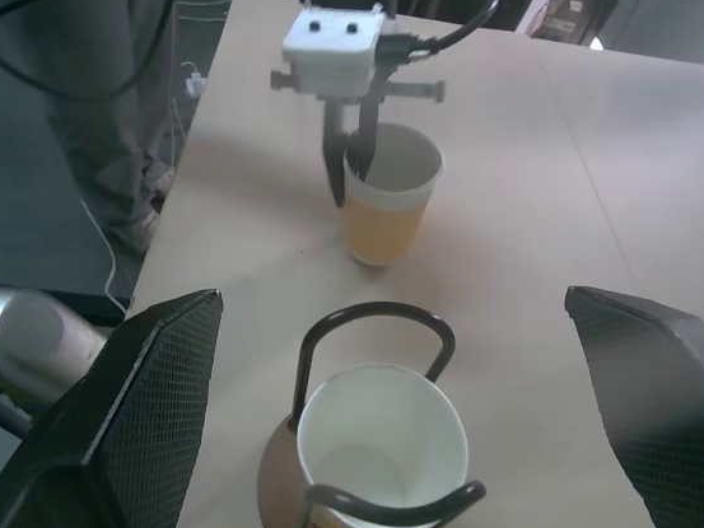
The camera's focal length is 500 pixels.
* **pixel (609, 342) z-depth:** 0.088 m
* **pixel (192, 403) z-depth:** 0.085 m
* **the tan ribbed paper cup at (388, 214) z-depth:** 0.348 m
* **pixel (554, 60) z-depth:** 0.659 m
* **pixel (210, 153) z-depth:** 0.442 m
* **pixel (200, 213) z-depth:** 0.398 m
